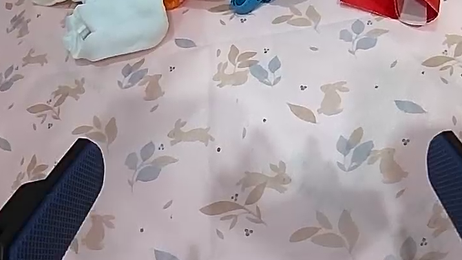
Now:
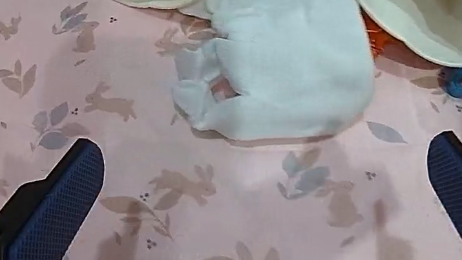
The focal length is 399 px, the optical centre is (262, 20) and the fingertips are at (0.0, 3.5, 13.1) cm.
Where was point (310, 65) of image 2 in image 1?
[125, 6]
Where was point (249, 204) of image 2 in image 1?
[102, 94]
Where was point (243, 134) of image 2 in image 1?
[97, 55]
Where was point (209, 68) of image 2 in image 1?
[79, 24]
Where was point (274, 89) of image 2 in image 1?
[107, 24]
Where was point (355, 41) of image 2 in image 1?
out of view
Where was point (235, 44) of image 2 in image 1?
[87, 5]
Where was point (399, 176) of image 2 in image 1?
[189, 67]
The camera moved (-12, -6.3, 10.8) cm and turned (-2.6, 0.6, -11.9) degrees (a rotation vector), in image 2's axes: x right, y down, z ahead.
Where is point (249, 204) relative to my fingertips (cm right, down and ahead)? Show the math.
In image 1: (102, 94)
Lens distortion: large, but it has little effect on this depth
Without the rotation = (102, 94) rotated by (2.6, -0.6, 11.9) degrees = (88, 41)
Parallax in y = 41 − 204 = -163 px
Pixels from centre = 41 − 20 = 21 px
Depth = (focal length × move down − pixels from centre × move ahead) ÷ parallax = (399 × (-6.3) − 21 × 10.8) ÷ (-163) = (-2513.7 − 226.8) ÷ (-163) = -2740.5 ÷ (-163) = 16.8 cm
Right of the camera ≈ -0.6 cm
Down from the camera ≈ 8.3 cm
Offset = (right, down, depth) − fingertips = (-0.6, 8.3, 16.8) − (0.0, 3.5, 13.1) = (-0.6, 4.8, 3.7) cm
Between the fingers? no
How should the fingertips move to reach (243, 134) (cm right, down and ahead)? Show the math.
In image 1: (97, 55)
Lens distortion: too large to triangulate
Depth ≈ 17.3 cm
Right of the camera ≈ -0.9 cm
Down from the camera ≈ 5.1 cm
Offset = (right, down, depth) − fingertips = (-0.9, 5.1, 17.3) − (0.0, 3.5, 13.1) = (-0.9, 1.6, 4.2) cm
Between the fingers? no
